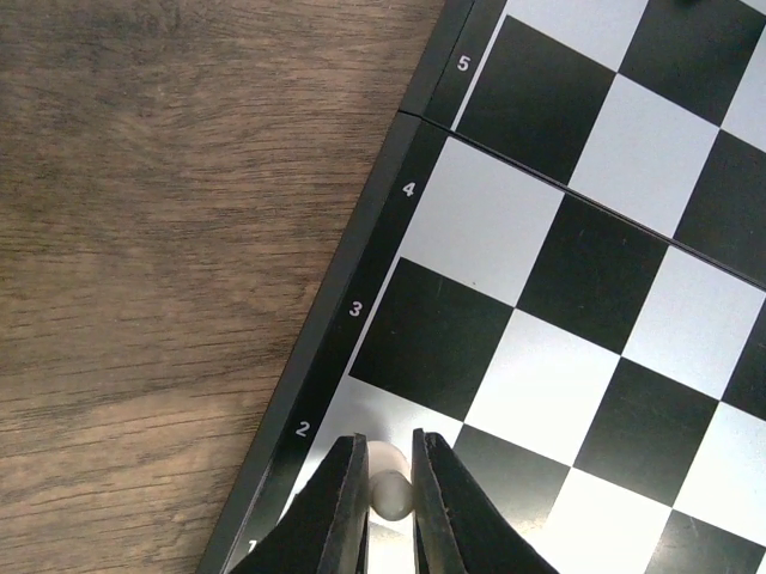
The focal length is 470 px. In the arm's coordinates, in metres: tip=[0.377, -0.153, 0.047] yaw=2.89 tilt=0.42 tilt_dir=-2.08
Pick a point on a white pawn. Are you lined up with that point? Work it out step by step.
White pawn: at (389, 466)
Spot straight below the gripper: (390, 461)
Error right in the image ≈ 0.001 m
Error up in the image ≈ -0.004 m
Image right, in the arm's axes = (cos(yaw), sin(yaw)) = (cos(2.89), sin(2.89)) = (-0.969, 0.249)
Image up, in the arm's axes = (-sin(yaw), cos(yaw)) = (-0.249, -0.969)
Move = error right × image right + error up × image up = 0.001 × (-0.969, 0.249) + (-0.004) × (-0.249, -0.969) = (0.000, 0.004) m
Goal = tip + move = (0.377, -0.153) + (0.000, 0.004) = (0.377, -0.149) m
Length of the move = √(0.000² + 0.004²) = 0.004 m
Lined up (within 0.02 m)? 0.004 < 0.02, so yes
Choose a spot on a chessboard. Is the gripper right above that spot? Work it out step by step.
Chessboard: at (541, 295)
Spot straight below the gripper: (390, 461)
Error right in the image ≈ 0.041 m
Error up in the image ≈ 0.032 m
Image right, in the arm's axes = (cos(yaw), sin(yaw)) = (cos(2.89), sin(2.89)) = (-0.969, 0.249)
Image up, in the arm's axes = (-sin(yaw), cos(yaw)) = (-0.249, -0.969)
Move = error right × image right + error up × image up = 0.041 × (-0.969, 0.249) + 0.032 × (-0.249, -0.969) = (-0.048, -0.021) m
Goal = tip + move = (0.377, -0.153) + (-0.048, -0.021) = (0.329, -0.174) m
Length of the move = √((-0.048)² + (-0.021)²) = 0.052 m
Lined up (within 0.02 m)? 0.052 ≥ 0.02, so no
